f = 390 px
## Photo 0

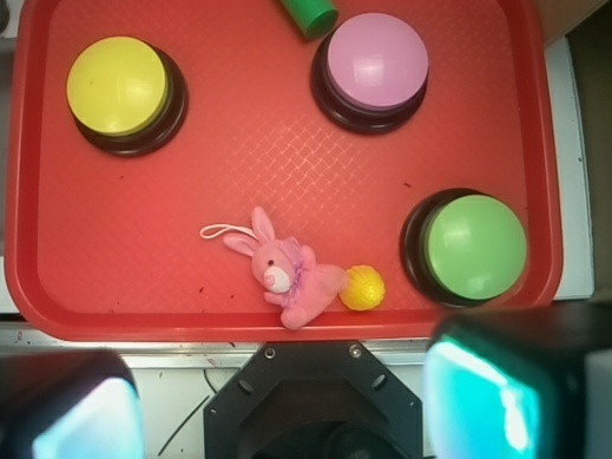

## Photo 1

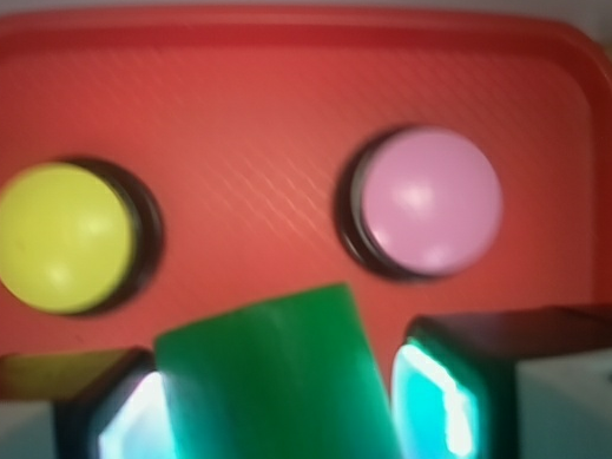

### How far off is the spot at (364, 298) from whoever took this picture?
8.8 in.

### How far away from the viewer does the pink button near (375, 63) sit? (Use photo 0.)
10.5 in.

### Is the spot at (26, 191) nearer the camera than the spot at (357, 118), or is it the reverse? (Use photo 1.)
The spot at (26, 191).

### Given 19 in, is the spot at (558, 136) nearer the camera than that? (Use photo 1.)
Yes.

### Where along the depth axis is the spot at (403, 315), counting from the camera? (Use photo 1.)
8.9 in.

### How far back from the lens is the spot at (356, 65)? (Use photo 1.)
8.7 in.

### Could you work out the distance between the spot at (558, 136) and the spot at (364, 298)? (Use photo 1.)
6.0 in.

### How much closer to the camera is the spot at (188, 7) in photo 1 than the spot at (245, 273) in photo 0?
3.5 in.

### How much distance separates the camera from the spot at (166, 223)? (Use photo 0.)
11.3 in.

